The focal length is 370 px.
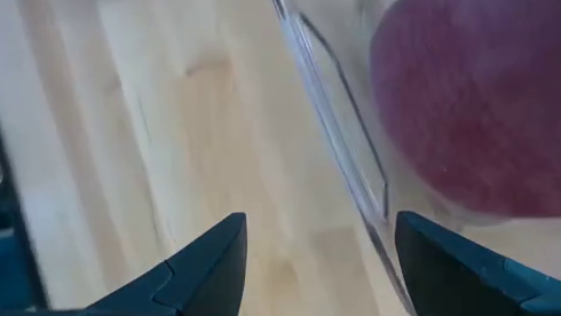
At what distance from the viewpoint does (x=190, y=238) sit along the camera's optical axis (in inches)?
10.37

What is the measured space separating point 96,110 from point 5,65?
0.110 metres

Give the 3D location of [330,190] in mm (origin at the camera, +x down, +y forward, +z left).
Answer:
(20, 223, -30)

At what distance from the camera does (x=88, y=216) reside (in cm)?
29.9

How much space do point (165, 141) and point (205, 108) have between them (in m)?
0.040

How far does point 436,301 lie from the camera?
0.084 m

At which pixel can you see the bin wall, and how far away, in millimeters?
[332, 135], 221 millimeters

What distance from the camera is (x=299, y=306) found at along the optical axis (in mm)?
235

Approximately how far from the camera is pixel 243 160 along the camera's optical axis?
244 mm

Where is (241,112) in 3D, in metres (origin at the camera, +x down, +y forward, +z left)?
(-0.029, 0.243, 0.025)

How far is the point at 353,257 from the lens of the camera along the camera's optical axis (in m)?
0.220

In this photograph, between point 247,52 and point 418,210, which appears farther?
point 247,52

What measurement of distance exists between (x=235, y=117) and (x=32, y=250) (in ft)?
0.749

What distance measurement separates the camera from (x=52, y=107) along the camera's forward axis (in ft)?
1.009

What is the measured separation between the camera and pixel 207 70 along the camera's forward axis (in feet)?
0.822

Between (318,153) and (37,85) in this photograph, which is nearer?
(318,153)

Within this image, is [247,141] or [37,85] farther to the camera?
[37,85]

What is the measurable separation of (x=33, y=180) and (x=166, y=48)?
17.1cm
